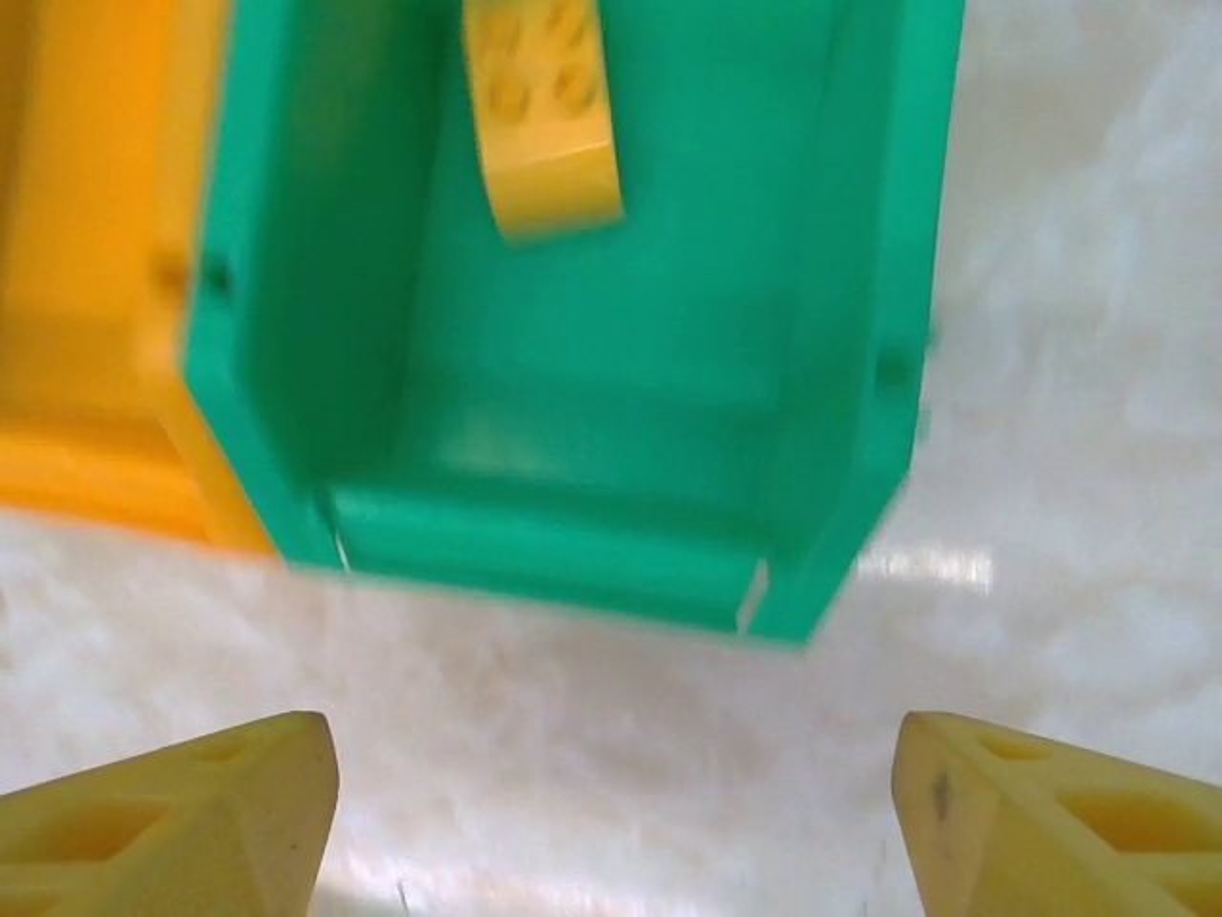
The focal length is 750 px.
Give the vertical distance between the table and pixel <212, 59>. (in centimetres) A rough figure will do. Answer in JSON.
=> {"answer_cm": 8}
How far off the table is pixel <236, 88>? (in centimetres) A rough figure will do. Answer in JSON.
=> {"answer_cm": 8}
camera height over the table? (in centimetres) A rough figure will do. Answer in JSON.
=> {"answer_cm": 20}
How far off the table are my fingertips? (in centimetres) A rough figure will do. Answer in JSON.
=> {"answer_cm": 11}
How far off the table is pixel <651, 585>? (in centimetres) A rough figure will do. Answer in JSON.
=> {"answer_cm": 4}
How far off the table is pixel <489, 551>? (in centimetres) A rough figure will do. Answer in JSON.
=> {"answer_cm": 4}
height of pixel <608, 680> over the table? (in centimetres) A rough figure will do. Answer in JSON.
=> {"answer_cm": 0}
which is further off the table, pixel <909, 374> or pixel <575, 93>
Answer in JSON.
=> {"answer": "pixel <909, 374>"}
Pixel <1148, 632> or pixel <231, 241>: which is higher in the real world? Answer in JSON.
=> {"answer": "pixel <231, 241>"}
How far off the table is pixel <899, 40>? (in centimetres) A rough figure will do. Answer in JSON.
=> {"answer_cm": 8}
